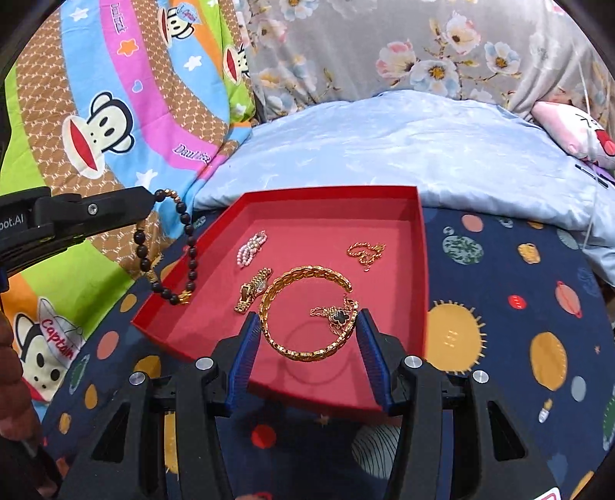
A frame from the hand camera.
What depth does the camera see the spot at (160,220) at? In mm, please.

372 mm

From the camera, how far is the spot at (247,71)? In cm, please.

72.7 cm

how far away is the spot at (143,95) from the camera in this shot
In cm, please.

39.3 cm

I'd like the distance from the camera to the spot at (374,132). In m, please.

0.512 m

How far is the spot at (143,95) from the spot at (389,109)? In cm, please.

81.8 cm

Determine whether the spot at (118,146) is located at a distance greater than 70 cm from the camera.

No

